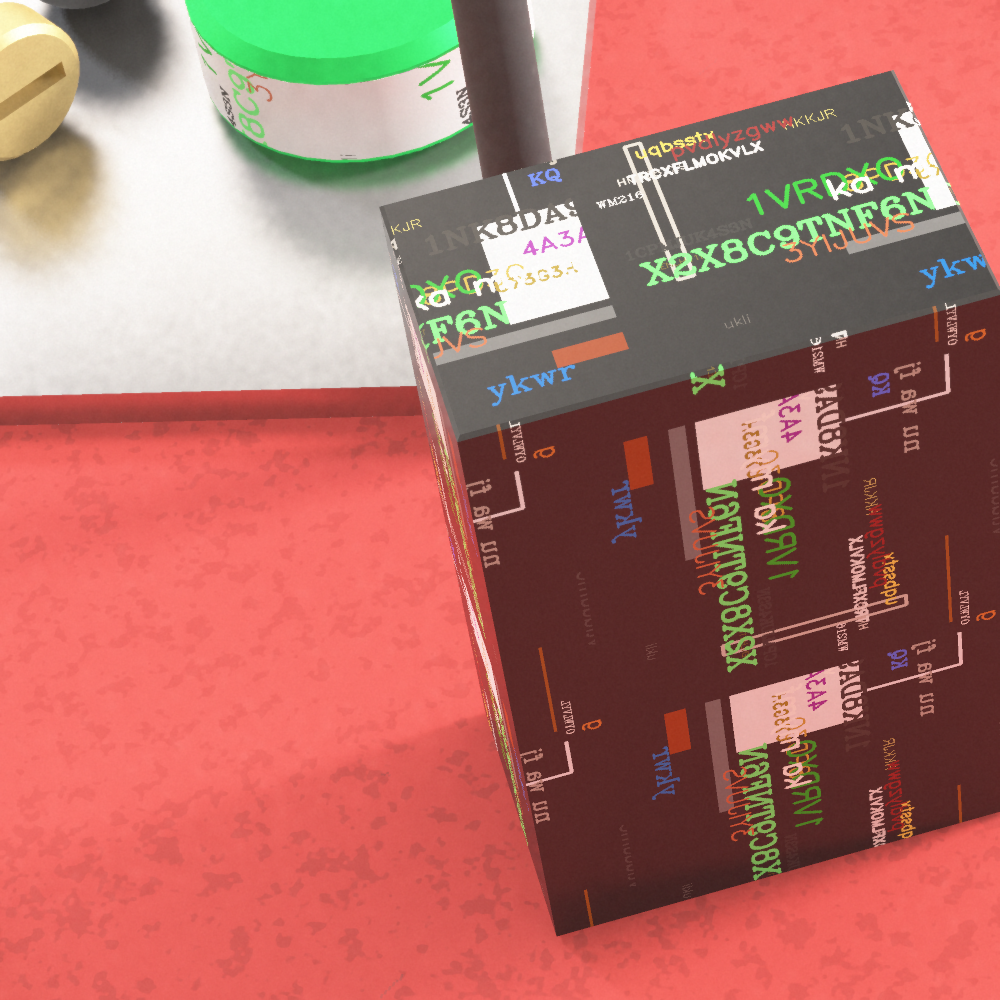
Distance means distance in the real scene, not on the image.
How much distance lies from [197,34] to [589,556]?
0.27 metres

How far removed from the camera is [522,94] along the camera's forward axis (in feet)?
2.51

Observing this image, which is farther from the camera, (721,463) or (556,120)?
(556,120)

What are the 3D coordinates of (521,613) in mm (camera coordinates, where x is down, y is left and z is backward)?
(21, -4, -675)

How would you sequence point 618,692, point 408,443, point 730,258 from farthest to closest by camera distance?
point 408,443 > point 618,692 > point 730,258

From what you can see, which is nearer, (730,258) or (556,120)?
(730,258)

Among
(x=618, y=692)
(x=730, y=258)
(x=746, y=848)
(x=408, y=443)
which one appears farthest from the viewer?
(x=408, y=443)

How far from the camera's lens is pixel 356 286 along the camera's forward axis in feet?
2.86

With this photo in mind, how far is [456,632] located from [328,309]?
0.325 feet

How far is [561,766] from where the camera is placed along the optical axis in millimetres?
712

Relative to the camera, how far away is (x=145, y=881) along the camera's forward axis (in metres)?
0.78

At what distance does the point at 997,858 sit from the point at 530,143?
0.592 ft

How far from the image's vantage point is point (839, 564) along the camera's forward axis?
27.06 inches

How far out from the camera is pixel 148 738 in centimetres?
80.2

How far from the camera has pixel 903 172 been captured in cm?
66.5

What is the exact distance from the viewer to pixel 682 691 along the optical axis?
2.309ft

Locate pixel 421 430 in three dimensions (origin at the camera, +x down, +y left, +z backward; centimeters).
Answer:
(-1.6, 1.8, -85.2)

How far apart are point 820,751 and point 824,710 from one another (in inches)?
0.51

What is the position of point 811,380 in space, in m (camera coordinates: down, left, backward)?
(-0.021, -0.056, -0.648)

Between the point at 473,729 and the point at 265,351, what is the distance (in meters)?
0.12

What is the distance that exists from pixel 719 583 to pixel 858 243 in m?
0.07

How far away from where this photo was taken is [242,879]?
0.77m
